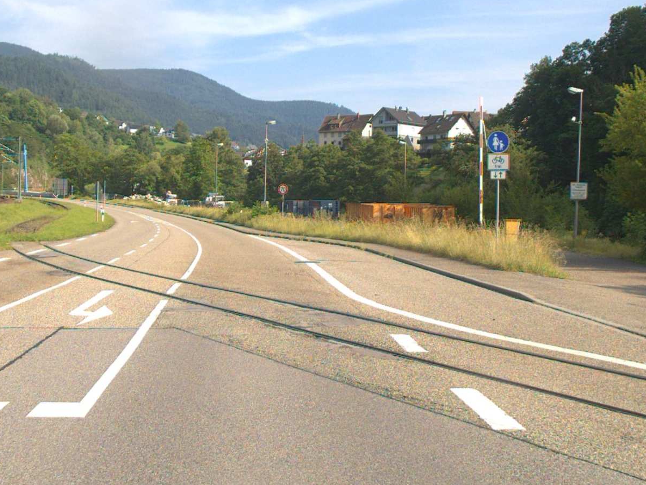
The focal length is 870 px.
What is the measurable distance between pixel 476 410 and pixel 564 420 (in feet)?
2.06

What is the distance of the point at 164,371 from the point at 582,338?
216 inches

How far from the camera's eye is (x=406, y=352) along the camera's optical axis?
931 centimetres

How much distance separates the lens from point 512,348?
9.78 m

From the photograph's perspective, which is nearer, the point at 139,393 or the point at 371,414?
the point at 371,414

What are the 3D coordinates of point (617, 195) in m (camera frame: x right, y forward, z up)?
(11.63, 35.17, 1.80)

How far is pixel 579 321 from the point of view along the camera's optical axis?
40.5 feet

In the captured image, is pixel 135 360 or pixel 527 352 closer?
pixel 135 360

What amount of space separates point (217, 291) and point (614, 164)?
910 inches

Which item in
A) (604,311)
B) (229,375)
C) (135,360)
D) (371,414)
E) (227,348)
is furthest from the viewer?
(604,311)

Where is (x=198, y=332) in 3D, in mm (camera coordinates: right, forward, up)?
(-1488, 10340, -1029)

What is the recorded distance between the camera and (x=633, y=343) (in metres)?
10.4

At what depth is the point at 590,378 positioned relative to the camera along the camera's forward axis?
27.1 ft

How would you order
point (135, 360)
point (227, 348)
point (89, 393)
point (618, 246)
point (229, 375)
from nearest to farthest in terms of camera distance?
point (89, 393)
point (229, 375)
point (135, 360)
point (227, 348)
point (618, 246)

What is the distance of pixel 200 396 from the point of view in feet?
22.5

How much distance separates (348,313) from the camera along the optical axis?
12495mm

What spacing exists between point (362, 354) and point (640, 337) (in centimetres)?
330

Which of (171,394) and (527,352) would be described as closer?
(171,394)

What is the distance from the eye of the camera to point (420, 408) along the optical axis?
21.4ft

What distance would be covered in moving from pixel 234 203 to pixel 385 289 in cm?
6313

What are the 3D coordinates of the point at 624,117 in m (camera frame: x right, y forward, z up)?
(11.65, 34.26, 4.64)

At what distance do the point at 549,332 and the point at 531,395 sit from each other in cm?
409

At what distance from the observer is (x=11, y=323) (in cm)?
1082
